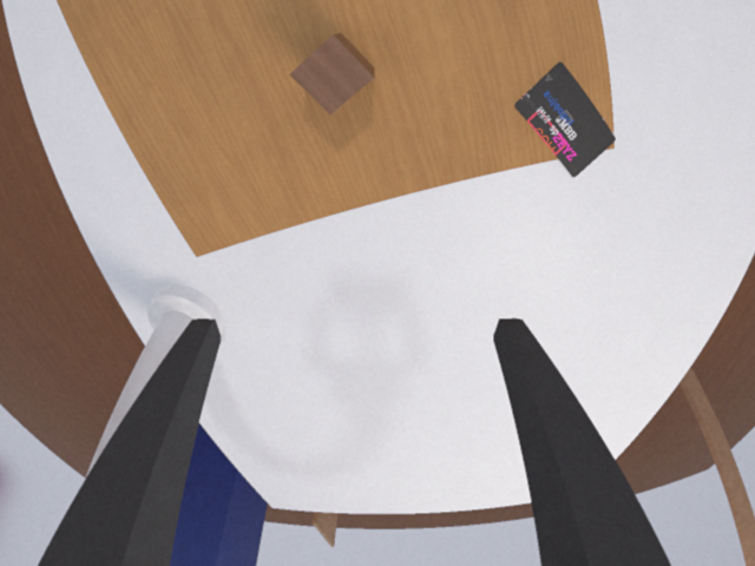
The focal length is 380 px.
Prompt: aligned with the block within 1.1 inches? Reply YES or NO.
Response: NO

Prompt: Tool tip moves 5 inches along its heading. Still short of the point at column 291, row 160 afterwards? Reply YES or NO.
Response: YES

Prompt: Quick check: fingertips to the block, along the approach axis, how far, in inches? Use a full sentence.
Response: Depth-wise, along the approach, the block lies in front of the fingers by 6.2 inches.

